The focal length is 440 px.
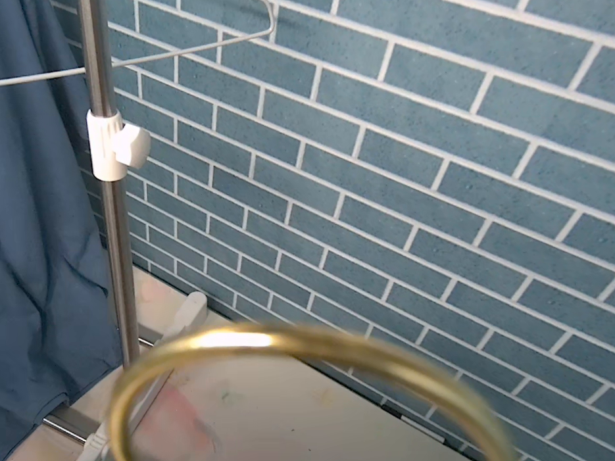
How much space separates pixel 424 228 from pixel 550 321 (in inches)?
6.42

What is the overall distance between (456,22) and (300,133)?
7.41 inches

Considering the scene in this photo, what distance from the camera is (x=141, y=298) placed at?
732 mm

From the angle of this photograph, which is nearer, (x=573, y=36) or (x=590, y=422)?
(x=573, y=36)

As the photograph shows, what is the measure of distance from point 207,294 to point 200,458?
0.887 feet

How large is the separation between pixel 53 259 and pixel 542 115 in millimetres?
631

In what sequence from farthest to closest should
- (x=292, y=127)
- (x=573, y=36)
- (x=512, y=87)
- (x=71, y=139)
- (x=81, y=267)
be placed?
(x=81, y=267) → (x=71, y=139) → (x=292, y=127) → (x=512, y=87) → (x=573, y=36)

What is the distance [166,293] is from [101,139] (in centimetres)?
46.1

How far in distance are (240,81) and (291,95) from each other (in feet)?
0.219

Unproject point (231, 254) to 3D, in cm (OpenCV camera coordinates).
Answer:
(-12.2, 3.8, 68.6)

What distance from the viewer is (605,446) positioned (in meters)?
0.565

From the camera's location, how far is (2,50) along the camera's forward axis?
0.471 meters

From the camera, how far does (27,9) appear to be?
1.553ft

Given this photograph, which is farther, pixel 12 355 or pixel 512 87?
pixel 12 355

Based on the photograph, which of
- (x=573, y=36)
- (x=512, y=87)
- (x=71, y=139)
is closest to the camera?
(x=573, y=36)

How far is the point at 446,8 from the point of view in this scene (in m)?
0.426

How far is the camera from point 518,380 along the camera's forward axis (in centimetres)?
57.5

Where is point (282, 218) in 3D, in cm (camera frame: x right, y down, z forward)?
(-3.8, -1.3, 61.0)

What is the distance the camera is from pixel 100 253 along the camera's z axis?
66.0 centimetres

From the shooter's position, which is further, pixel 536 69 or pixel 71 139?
pixel 71 139

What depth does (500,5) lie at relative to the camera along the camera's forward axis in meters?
0.411

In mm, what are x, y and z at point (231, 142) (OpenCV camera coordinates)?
(-104, -106, 585)

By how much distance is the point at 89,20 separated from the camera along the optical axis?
296 mm
